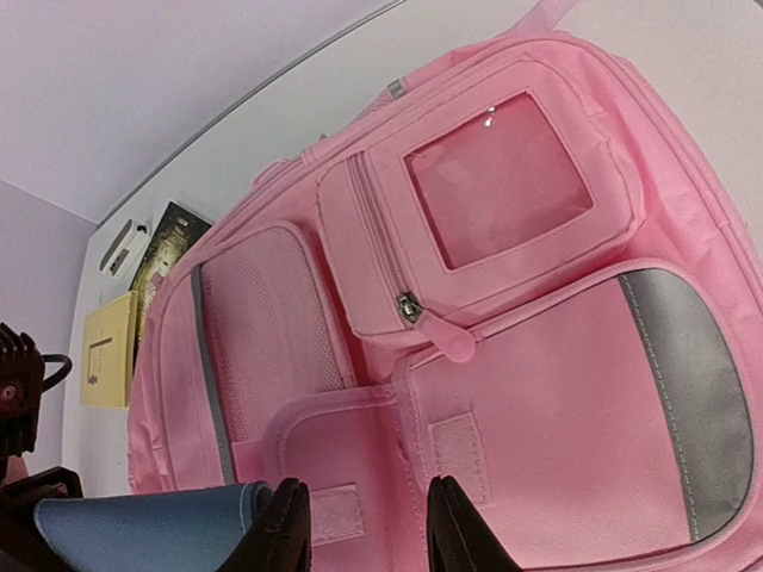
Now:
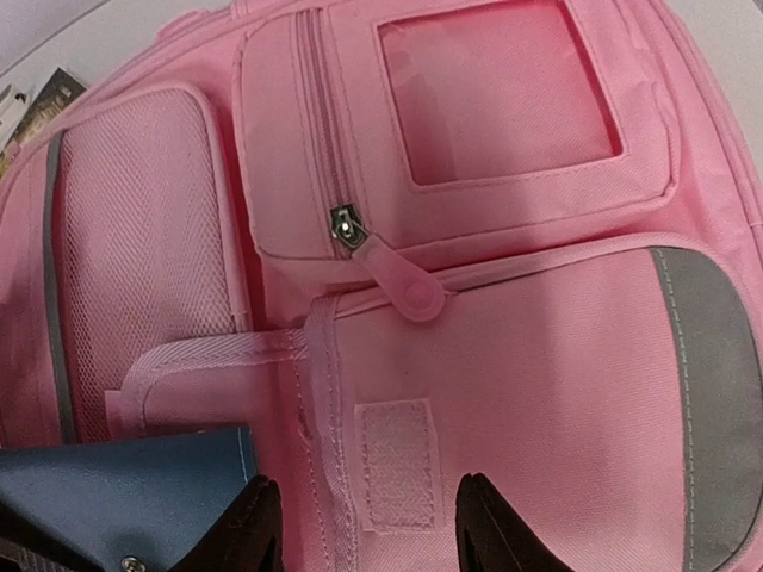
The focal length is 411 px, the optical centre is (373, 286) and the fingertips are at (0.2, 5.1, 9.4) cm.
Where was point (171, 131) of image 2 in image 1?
[279, 257]
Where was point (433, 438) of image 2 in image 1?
[478, 439]
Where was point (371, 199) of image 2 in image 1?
[421, 285]
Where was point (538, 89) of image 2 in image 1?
[525, 172]
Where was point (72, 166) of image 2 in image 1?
[211, 288]
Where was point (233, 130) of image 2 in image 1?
[323, 251]
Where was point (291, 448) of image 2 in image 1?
[394, 467]
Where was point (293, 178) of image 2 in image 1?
[369, 280]
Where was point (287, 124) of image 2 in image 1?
[358, 243]
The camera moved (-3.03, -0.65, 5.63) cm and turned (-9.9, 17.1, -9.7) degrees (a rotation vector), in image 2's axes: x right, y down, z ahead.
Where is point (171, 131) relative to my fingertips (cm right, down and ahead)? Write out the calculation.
Same point in image 1: (279, 257)
Lens distortion: too large to triangulate
Depth ≈ 14.0 cm
Right of the camera ≈ -7.9 cm
Down from the camera ≈ -6.1 cm
Offset = (right, down, depth) - fingertips = (-7.9, -6.1, 14.0) - (0.2, 5.1, 9.4) = (-8.1, -11.2, 4.6) cm
Is that point where the fingertips would close? no
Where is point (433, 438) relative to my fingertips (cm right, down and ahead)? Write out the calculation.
Same point in image 1: (478, 439)
Lens distortion: small
Corrected for the turn = (478, 439) rotated by (9.9, -17.1, 9.7) degrees = (332, 364)
Disparity in x = 332 - 433 = -101 px
Pixels from centre = 332 - 373 = -41 px
Depth = (focal length · move right - pixels from centre · move ahead) / disparity = (411 · (-3.03) - (-41) · 5.63) / (-101) = (-1245.33 - (-230.83)) / (-101) = -1014.5 / (-101) = 10.0 cm
Right of the camera ≈ 1.6 cm
Down from the camera ≈ 3.9 cm
Offset = (right, down, depth) - fingertips = (1.6, 3.9, 10.0) - (0.2, 5.1, 9.4) = (1.4, -1.2, 0.6) cm
Is that point where the fingertips would close? maybe
